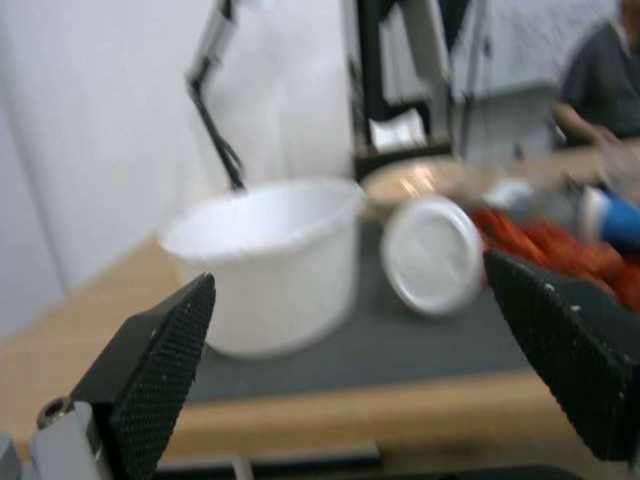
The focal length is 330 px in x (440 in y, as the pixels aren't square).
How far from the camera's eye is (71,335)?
0.418 m

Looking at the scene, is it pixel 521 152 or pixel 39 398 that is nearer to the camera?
pixel 39 398

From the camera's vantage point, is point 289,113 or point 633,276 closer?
point 633,276

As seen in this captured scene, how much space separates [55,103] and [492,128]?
2.897 metres

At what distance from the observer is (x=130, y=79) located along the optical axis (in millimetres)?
803

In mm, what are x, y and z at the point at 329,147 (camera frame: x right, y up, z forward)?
(26, 177, 782)

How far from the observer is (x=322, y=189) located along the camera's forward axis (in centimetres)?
43.9

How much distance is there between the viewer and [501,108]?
2.657 metres

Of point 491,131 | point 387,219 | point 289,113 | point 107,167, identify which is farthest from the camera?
point 491,131

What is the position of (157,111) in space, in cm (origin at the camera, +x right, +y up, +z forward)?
(-41.1, 25.7, 82.0)

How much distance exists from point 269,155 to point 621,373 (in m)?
0.814

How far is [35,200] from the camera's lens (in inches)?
33.38

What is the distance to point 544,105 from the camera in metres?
2.615

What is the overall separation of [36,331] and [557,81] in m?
3.028

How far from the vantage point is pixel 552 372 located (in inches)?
3.32

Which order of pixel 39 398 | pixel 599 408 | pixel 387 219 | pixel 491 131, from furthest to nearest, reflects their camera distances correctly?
pixel 491 131, pixel 387 219, pixel 39 398, pixel 599 408

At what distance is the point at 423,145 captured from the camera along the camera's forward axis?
706 mm

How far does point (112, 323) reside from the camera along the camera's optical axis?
1.410 feet

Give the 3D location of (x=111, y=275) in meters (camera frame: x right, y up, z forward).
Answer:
(-0.375, -0.041, 0.579)

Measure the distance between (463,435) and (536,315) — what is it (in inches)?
6.70

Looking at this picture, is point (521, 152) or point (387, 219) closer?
point (387, 219)

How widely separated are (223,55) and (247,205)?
46.1cm

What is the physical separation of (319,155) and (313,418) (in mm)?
607
